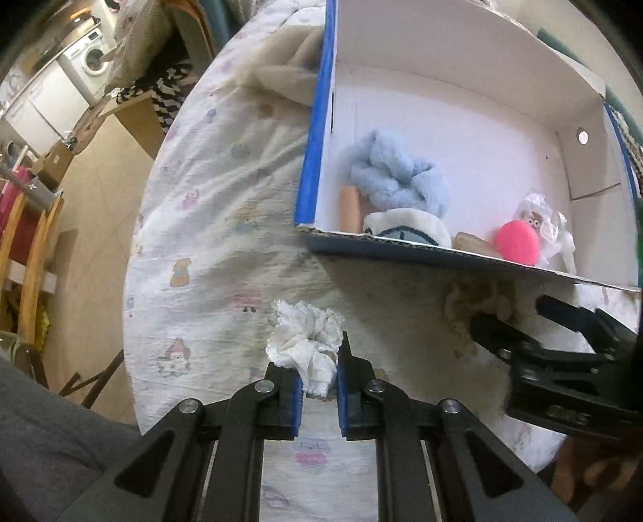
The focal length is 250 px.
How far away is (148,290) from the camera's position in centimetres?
17.2

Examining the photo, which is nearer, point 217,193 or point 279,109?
point 217,193

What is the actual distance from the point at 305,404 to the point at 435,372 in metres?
0.100

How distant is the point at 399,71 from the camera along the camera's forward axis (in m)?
0.197

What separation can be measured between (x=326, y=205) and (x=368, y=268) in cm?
5.9

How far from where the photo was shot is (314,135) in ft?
0.278

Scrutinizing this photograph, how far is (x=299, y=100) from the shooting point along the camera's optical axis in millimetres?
216

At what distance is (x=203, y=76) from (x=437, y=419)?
417 millimetres

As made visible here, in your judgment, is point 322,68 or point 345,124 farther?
point 345,124

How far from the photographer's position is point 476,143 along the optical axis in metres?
0.193

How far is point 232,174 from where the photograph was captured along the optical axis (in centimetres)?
21.1

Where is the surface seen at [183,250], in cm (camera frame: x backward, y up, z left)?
(-18.5, 1.9, 11.3)

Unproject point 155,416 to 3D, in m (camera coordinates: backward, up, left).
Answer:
(-0.140, -0.114, 0.130)

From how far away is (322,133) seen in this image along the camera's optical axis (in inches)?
3.41

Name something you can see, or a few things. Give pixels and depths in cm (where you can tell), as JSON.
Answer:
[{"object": "white cardboard box", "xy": [442, 257]}, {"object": "beige cloth", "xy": [289, 76], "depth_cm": 19.5}, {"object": "beige fuzzy scrunchie", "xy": [466, 305], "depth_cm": 17.5}, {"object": "wooden floor", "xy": [100, 192]}, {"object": "white round cushion", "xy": [406, 224], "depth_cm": 14.5}, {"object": "light blue plush", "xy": [396, 177], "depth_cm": 16.4}]

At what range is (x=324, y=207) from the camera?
193 millimetres

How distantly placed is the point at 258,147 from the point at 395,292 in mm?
192
